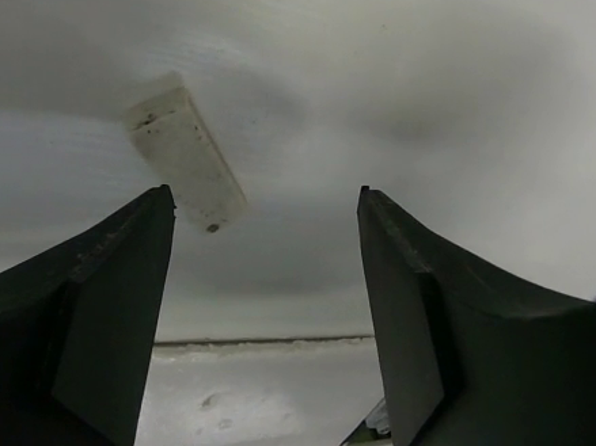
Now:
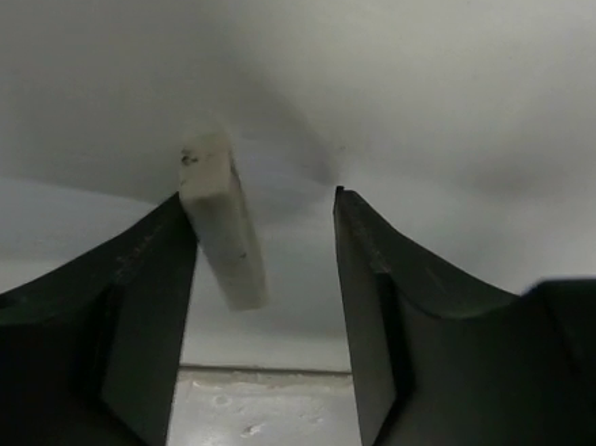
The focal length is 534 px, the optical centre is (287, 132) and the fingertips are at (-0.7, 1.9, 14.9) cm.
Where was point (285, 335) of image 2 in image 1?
[230, 302]
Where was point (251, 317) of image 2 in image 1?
[195, 287]
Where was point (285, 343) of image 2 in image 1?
[231, 310]
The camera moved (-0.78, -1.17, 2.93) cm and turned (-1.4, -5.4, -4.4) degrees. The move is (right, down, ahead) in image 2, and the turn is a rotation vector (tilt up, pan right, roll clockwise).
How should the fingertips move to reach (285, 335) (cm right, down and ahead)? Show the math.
Same point in image 1: (230, 302)
Lens distortion: small
With the camera's turn undone = (230, 302) rotated by (1.4, 5.4, 4.4) degrees = (269, 284)
Disparity in y = 284 - 335 = -51 px
Pixels from centre = 284 - 132 = 152 px
Depth = (focal length × move down - pixels from centre × move ahead) / disparity = (534 × (-1.17) - 152 × 2.93) / (-51) = (-624.78 - 445.36) / (-51) = -1070.14 / (-51) = 21.0 cm
Right of the camera = (x - centre x) × depth / focal length = (285 - 287) × 21.0 / 534 = -0.1 cm
Down from the camera = (y - centre y) × depth / focal length = (335 - 132) × 21.0 / 534 = 8.0 cm
Offset = (right, down, depth) - fingertips = (-0.1, 8.0, 21.0) - (-0.7, 1.9, 14.9) = (0.6, 6.1, 6.1) cm
If I closed now, would that point be between the fingertips? no
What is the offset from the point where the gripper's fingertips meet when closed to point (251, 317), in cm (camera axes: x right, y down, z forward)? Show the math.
Same point in image 1: (195, 287)
Lens distortion: small
With the camera's turn undone = (195, 287) rotated by (1.4, 5.4, 4.4) degrees = (236, 266)
Disparity in y = 266 - 317 = -51 px
Pixels from centre = 266 - 132 = 134 px
Depth = (focal length × move down - pixels from centre × move ahead) / disparity = (534 × (-1.17) - 134 × 2.93) / (-51) = (-624.78 - 392.62) / (-51) = -1017.4 / (-51) = 19.9 cm
Right of the camera = (x - centre x) × depth / focal length = (251 - 287) × 19.9 / 534 = -1.3 cm
Down from the camera = (y - centre y) × depth / focal length = (317 - 132) × 19.9 / 534 = 6.9 cm
Offset = (right, down, depth) - fingertips = (-1.3, 6.9, 19.9) - (-0.7, 1.9, 14.9) = (-0.6, 5.0, 5.0) cm
If I closed now, would that point be between the fingertips? no
